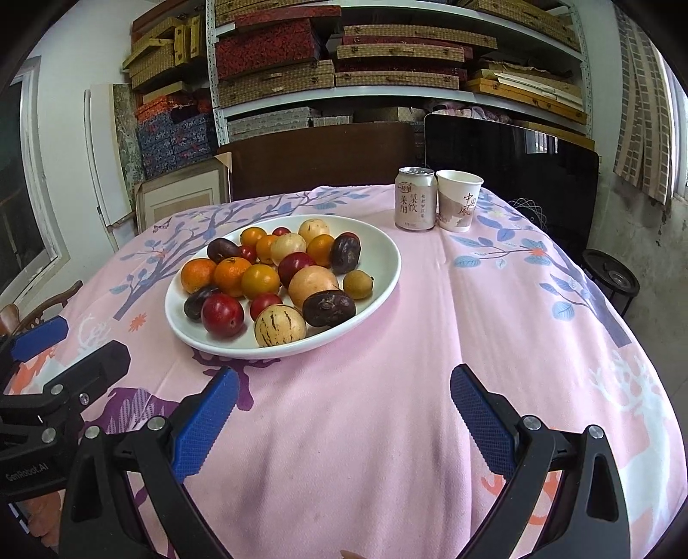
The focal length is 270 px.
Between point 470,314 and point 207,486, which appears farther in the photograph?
point 470,314

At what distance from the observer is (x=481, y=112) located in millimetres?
899

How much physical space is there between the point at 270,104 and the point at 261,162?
0.911 ft

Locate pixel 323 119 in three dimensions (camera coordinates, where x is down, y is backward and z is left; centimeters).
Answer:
(-77.2, -98.9, 9.9)

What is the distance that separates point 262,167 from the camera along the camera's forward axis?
3.462 ft

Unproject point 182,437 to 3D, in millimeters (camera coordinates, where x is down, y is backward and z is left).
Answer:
(45, -61, 50)

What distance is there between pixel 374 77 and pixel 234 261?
1.06 metres

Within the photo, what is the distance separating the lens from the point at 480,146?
2.801 feet

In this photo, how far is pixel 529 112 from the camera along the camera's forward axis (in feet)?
2.58

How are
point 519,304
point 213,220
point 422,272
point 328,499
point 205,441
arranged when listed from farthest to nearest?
point 213,220 → point 422,272 → point 519,304 → point 328,499 → point 205,441

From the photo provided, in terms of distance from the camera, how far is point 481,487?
110mm

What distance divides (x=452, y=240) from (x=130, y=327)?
0.45 metres

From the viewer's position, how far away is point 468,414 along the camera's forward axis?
0.09 meters

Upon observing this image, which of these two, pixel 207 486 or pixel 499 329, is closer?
pixel 207 486

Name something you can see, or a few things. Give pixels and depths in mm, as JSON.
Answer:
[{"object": "paper cup", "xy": [459, 200], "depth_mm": 338}, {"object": "drink can", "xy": [415, 198], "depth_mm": 353}, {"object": "pink deer-print tablecloth", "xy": [430, 344], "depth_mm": 209}, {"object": "striped yellow melon", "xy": [279, 325], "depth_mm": 185}]

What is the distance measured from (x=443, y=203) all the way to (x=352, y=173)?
2.645ft

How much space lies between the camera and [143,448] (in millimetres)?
50

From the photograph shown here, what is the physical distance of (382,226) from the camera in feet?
1.34
